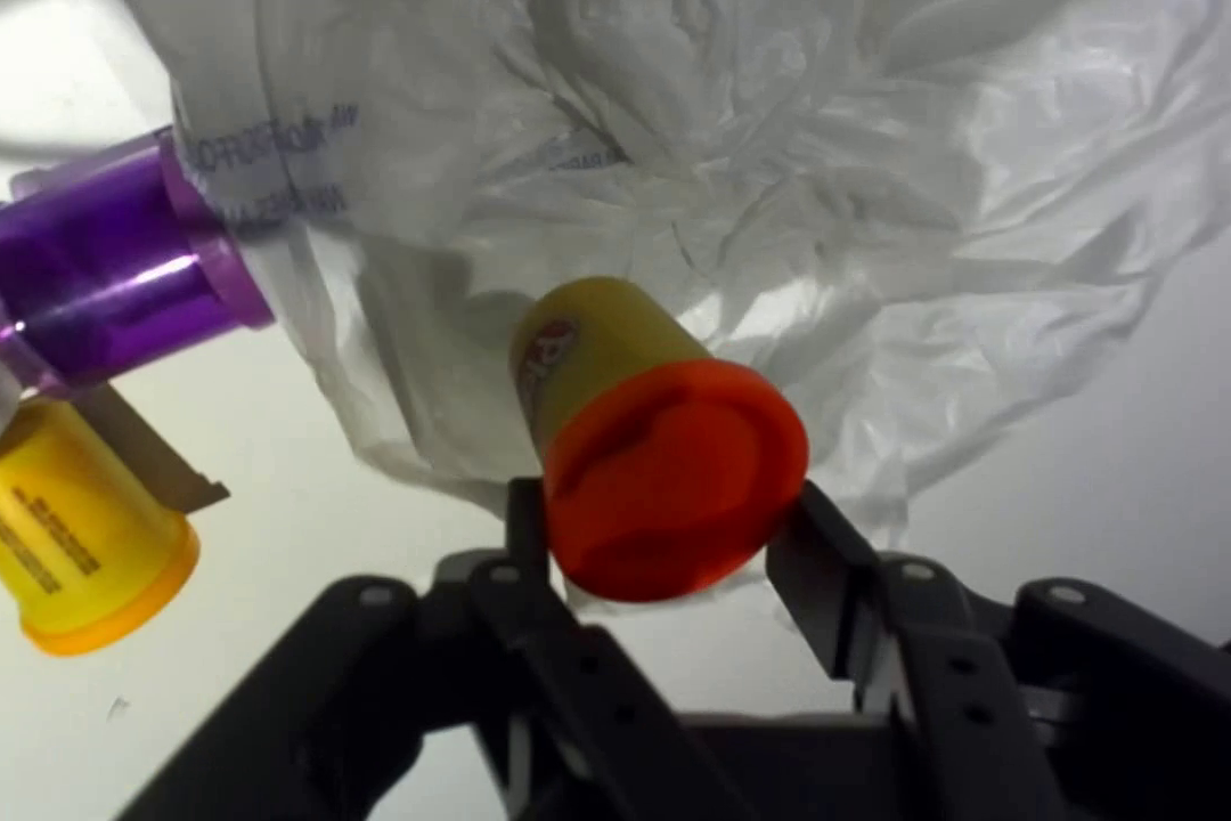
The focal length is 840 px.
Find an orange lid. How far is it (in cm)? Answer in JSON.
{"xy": [676, 460], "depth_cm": 14.4}
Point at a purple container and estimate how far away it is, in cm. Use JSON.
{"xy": [104, 271], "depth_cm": 17.9}
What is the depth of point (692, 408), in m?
0.142
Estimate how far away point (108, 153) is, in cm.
19.4
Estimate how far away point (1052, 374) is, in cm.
33.0
